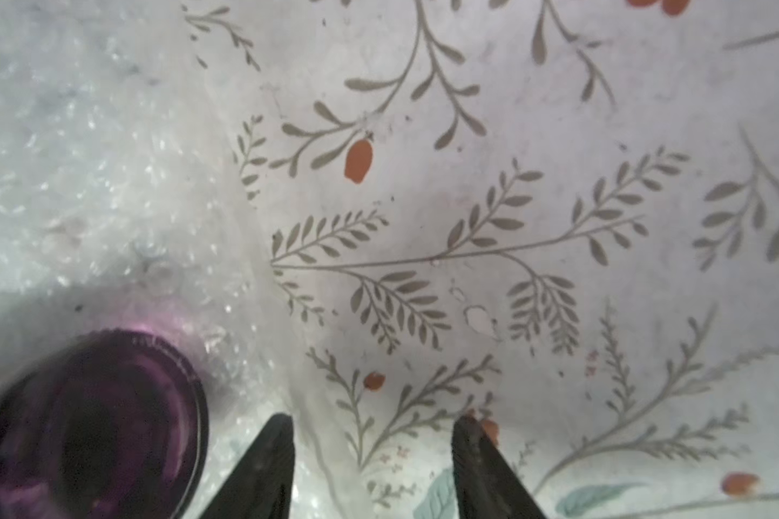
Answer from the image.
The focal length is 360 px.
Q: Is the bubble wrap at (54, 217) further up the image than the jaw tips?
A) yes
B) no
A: A
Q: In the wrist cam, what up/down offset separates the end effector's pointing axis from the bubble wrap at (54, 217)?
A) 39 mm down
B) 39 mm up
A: B
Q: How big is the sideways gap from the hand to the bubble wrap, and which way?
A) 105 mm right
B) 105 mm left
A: B
